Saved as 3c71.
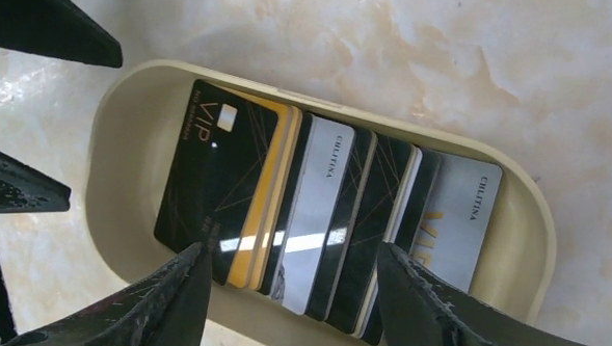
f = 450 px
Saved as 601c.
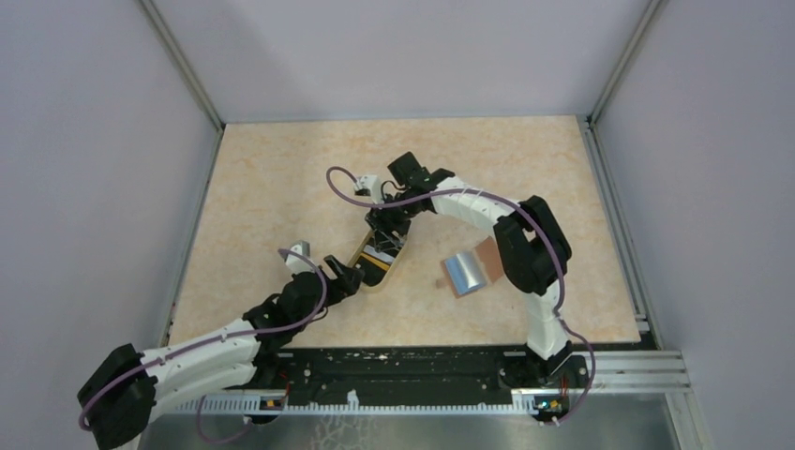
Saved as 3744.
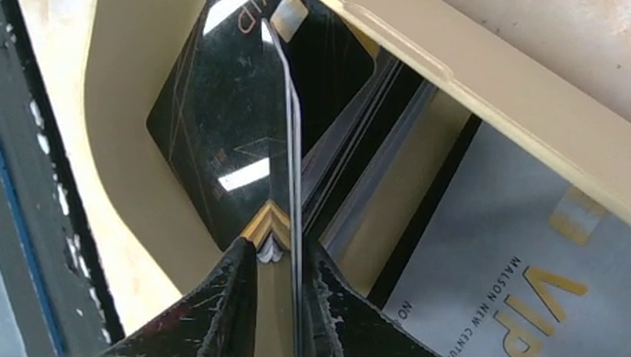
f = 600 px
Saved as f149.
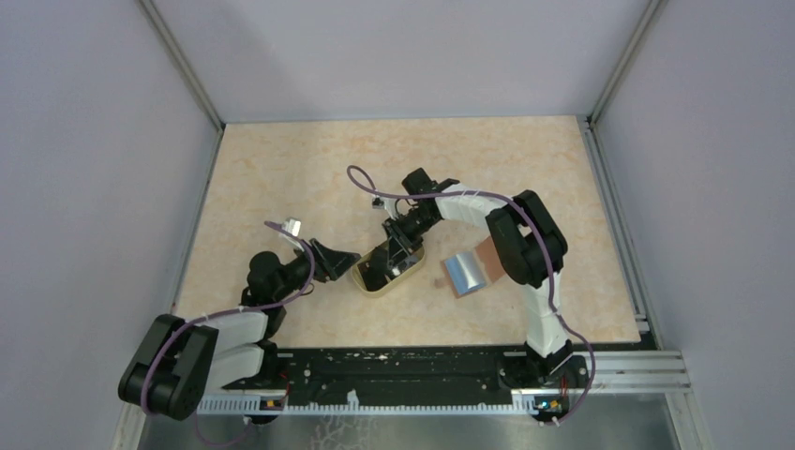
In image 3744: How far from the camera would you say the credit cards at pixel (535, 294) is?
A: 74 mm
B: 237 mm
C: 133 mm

C

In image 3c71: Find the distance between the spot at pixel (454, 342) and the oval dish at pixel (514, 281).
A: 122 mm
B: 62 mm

A

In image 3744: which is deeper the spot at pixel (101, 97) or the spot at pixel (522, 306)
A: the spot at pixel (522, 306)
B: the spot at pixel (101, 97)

B

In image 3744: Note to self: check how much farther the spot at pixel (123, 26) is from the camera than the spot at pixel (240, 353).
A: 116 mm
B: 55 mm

B

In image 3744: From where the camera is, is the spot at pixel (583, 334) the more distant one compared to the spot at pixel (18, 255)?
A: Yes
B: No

B

